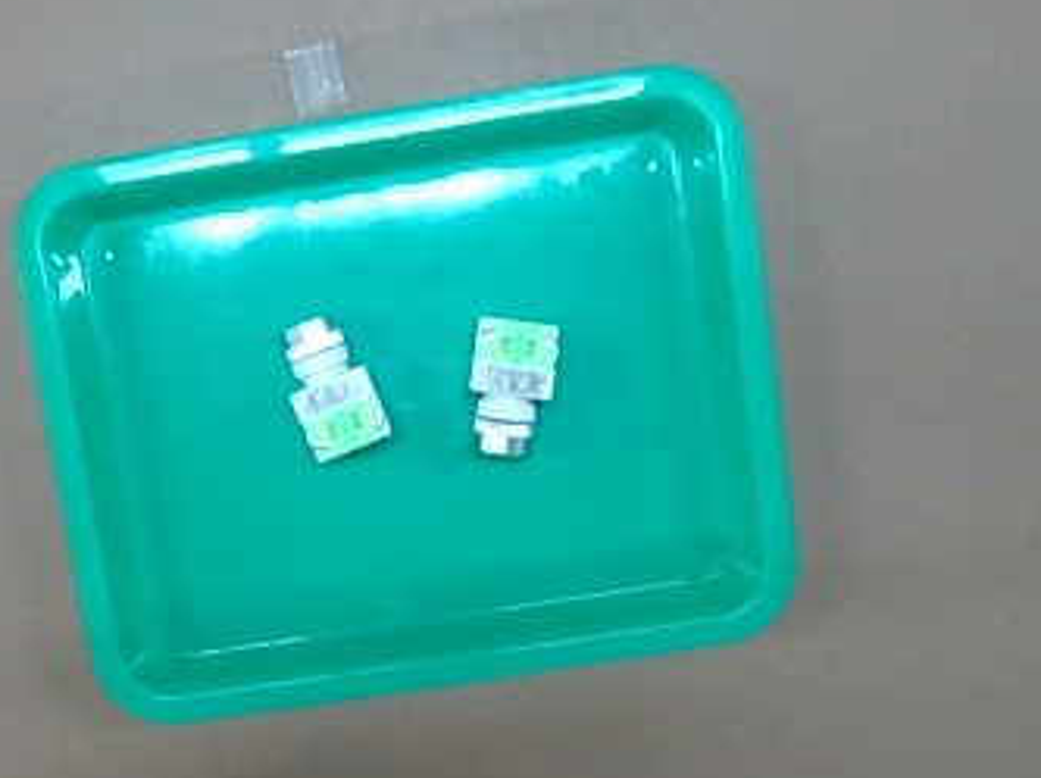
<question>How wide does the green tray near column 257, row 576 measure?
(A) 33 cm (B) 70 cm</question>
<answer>(A)</answer>
